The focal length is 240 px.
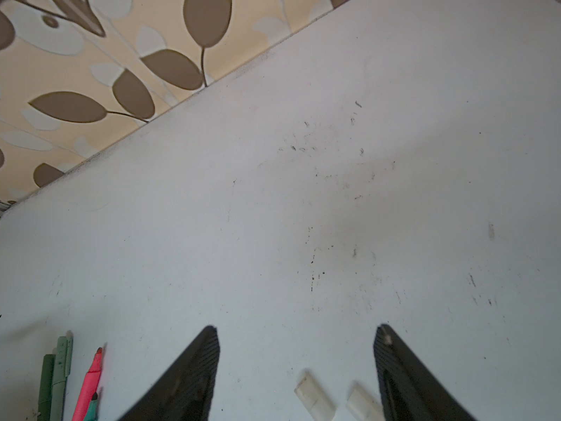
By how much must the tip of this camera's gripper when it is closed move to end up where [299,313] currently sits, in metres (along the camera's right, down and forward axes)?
(0.015, 0.050, 0.147)

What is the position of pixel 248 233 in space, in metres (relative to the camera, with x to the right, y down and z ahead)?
(-0.039, 0.026, 0.303)

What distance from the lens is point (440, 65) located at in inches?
10.37

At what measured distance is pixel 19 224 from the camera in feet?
1.946

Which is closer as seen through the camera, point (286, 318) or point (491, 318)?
point (491, 318)

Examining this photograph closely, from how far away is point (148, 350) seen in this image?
310mm

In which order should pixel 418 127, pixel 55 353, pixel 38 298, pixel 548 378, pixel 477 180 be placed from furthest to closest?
pixel 38 298
pixel 55 353
pixel 418 127
pixel 477 180
pixel 548 378

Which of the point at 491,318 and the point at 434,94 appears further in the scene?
the point at 434,94

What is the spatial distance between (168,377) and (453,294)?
216 mm

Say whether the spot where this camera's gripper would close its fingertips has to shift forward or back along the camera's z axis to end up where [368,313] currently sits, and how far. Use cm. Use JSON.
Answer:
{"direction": "forward", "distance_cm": 11.9}

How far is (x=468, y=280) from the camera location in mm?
190

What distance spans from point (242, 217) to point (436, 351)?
0.239 m

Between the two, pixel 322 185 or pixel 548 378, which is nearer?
pixel 548 378

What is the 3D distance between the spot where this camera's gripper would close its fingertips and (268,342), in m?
0.171

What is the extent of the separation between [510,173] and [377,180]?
0.374 feet

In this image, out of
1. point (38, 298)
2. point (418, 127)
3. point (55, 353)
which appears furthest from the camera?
point (38, 298)

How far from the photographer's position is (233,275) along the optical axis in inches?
11.48

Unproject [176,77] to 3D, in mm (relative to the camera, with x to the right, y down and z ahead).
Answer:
(-201, -243, 467)

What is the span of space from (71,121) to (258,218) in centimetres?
48.7

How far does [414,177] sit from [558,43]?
0.625 feet

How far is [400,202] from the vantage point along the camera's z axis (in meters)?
0.234

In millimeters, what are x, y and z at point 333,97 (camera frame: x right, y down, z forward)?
(75, -146, 316)

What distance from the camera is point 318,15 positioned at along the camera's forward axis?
40.6cm

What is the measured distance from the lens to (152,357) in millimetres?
304

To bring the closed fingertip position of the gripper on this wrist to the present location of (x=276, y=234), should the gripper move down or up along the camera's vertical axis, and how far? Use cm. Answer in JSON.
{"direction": "up", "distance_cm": 2.1}

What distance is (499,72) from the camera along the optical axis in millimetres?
231

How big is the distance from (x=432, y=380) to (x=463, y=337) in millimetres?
161
